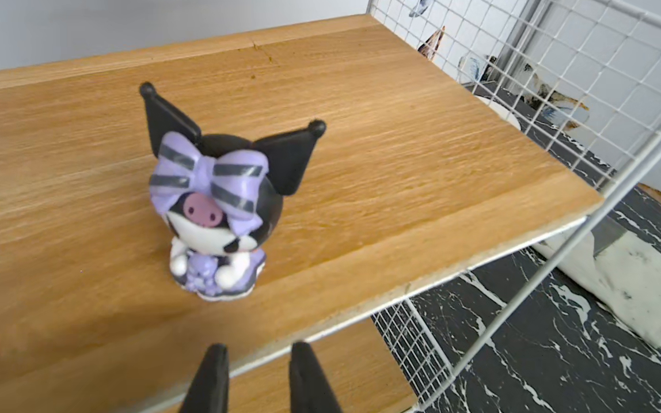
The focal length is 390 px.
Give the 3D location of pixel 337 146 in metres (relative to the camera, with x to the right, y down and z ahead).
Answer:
(0.003, -0.029, 0.193)

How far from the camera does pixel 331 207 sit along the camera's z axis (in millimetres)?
168

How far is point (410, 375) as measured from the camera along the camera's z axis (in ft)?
1.31

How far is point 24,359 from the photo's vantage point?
10.8 centimetres

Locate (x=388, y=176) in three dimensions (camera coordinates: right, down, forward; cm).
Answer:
(2.5, -1.4, 18.6)

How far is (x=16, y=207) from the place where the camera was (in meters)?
0.14

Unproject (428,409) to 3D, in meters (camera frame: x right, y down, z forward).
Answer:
(0.081, 0.162, 0.390)

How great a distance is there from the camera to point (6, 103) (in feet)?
0.55

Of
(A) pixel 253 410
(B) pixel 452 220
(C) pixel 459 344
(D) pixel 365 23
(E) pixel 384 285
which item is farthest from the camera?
(C) pixel 459 344

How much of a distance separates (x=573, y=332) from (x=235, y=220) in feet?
1.56

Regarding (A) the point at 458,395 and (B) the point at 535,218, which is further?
(A) the point at 458,395

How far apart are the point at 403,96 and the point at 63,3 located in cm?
36.4

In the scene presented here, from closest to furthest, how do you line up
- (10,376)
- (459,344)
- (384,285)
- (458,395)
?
(10,376), (384,285), (458,395), (459,344)

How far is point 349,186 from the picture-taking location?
6.99 inches

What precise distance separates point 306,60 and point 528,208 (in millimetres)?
141

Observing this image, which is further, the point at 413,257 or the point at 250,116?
the point at 250,116

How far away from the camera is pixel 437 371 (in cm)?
40.5

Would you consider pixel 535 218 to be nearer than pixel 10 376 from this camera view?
No

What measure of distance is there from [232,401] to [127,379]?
9.72 inches

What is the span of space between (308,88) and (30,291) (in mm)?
162

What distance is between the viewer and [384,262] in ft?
0.51

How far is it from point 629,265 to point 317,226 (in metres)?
0.52

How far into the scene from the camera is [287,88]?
0.21 m
